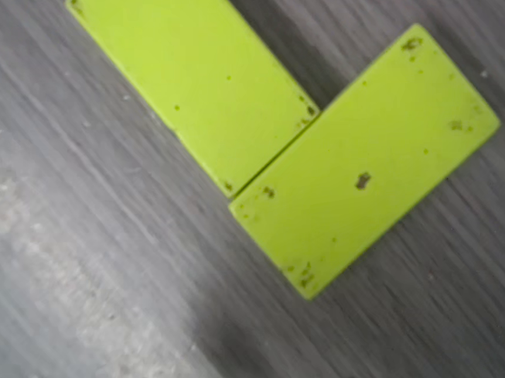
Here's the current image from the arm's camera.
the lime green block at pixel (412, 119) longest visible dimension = 0.059 metres
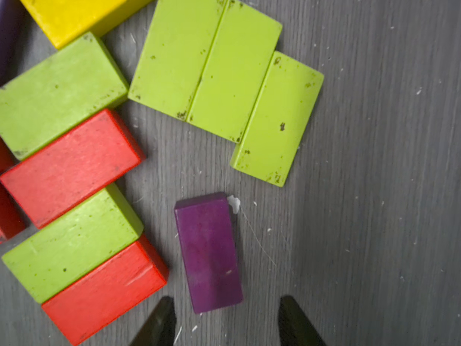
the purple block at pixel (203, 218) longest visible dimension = 0.059 metres
